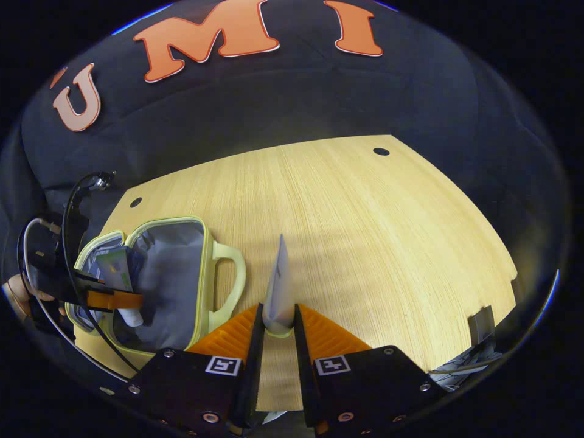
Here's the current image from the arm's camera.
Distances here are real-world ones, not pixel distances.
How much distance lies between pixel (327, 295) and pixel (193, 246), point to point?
About 27.5 cm.
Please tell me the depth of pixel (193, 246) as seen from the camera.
About 35.3 cm.
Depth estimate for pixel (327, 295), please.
About 29.2 cm.
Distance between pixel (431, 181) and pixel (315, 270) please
About 46.0 cm.
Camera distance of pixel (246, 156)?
About 62.9 cm.
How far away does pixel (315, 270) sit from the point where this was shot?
About 32.7 cm.
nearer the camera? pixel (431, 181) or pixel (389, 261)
Pixel (389, 261).
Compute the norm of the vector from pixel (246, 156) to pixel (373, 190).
About 42.9 cm.
